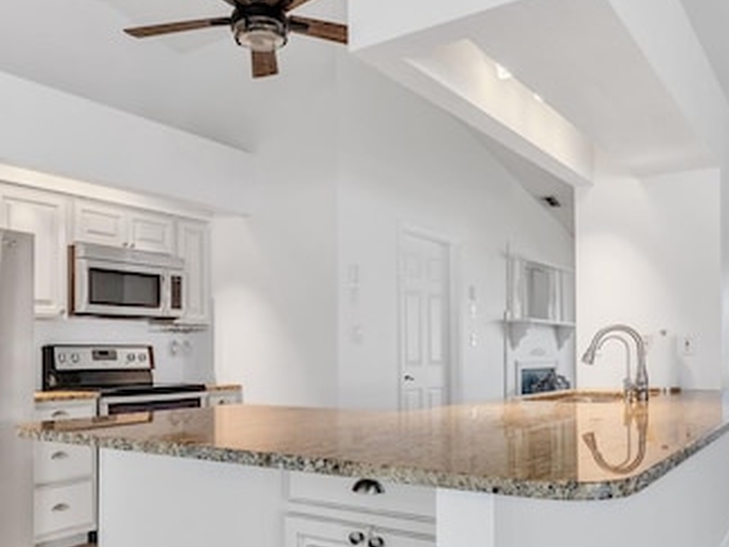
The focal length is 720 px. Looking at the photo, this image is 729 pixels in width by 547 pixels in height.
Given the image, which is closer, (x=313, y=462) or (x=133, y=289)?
(x=313, y=462)

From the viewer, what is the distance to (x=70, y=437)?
191cm

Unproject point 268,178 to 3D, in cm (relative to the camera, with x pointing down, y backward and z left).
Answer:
(-63, -514, 64)

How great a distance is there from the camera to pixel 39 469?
3.69m

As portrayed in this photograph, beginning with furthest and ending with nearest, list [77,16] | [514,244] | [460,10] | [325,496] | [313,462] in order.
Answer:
[514,244], [77,16], [460,10], [325,496], [313,462]

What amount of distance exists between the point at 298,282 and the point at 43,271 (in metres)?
1.51

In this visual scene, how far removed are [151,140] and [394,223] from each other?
1.83 metres

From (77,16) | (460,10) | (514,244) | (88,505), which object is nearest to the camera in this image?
(460,10)

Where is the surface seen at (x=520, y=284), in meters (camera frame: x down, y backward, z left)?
(0.12, -6.80, -1.52)

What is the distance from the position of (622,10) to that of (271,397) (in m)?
3.56

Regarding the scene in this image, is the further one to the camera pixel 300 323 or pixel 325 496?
pixel 300 323

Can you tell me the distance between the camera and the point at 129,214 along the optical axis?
15.1 ft

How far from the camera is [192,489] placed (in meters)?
1.97

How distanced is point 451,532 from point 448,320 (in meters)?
4.70

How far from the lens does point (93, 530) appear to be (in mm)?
3958

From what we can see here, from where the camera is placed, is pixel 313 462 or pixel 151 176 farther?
pixel 151 176

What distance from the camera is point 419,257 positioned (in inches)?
226

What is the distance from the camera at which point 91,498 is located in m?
3.92

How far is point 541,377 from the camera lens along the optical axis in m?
7.28

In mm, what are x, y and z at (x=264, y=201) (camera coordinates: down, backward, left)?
(-477, -5104, 671)

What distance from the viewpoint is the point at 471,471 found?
3.99ft

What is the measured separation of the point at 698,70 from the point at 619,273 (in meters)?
1.18

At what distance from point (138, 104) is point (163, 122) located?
22cm
